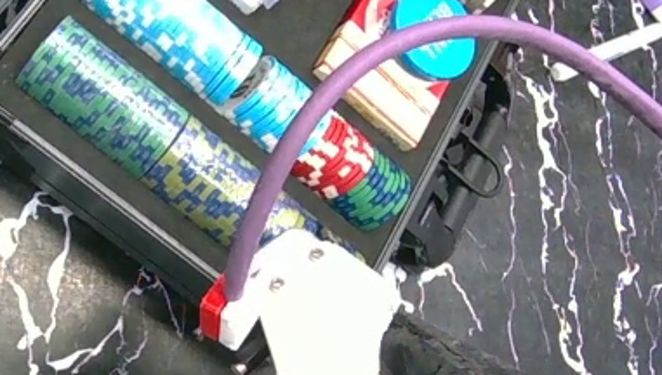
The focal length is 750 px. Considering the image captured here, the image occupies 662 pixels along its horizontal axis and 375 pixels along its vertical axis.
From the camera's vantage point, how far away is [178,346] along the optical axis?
365 mm

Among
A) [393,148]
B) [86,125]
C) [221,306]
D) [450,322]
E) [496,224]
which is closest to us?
[221,306]

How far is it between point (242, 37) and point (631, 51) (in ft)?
1.216

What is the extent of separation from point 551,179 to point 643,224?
0.086m

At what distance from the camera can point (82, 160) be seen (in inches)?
12.09

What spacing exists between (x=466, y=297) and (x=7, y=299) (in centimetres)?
27.2

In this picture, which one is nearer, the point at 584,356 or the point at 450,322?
the point at 450,322

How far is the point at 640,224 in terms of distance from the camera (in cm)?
57.5

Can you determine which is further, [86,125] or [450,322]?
[450,322]

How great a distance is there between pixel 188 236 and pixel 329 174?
76 millimetres

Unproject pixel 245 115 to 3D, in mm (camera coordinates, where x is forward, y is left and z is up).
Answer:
(349, 40, 33)

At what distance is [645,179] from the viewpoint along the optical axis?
590 millimetres

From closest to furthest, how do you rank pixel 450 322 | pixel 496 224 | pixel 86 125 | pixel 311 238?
pixel 311 238 → pixel 86 125 → pixel 450 322 → pixel 496 224

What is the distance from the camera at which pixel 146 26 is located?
0.329 metres

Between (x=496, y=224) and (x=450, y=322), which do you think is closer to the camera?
(x=450, y=322)

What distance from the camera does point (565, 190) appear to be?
543 millimetres

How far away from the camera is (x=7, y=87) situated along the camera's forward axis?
0.297 meters

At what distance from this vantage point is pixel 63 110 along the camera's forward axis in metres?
0.303

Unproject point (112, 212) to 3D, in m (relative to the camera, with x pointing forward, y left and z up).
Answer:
(0.316, 0.095, -0.011)

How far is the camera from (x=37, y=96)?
301 mm

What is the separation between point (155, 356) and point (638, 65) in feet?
1.430

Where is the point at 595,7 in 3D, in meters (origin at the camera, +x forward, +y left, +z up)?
(0.606, -0.185, 0.129)

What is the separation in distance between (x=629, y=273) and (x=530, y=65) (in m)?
0.156
